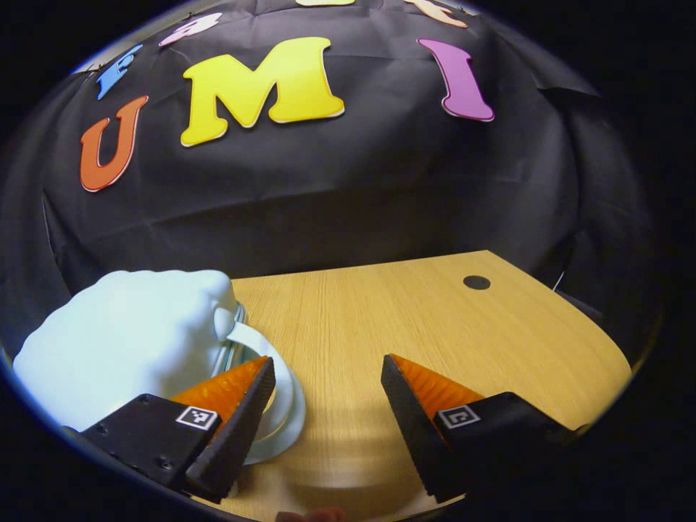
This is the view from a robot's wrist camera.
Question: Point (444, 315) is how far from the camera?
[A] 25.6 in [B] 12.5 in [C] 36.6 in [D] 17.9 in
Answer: [B]

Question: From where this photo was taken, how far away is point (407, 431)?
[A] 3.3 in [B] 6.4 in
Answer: [A]

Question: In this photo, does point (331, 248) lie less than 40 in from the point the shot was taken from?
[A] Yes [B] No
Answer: [A]

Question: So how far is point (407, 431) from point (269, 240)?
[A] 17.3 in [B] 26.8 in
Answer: [A]

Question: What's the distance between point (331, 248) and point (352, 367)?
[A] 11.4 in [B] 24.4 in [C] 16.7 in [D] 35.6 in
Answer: [A]

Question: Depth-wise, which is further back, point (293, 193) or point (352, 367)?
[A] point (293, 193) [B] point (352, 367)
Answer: [A]

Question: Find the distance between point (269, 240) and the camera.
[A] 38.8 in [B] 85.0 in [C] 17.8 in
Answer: [C]

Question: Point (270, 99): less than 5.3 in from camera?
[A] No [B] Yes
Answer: [A]

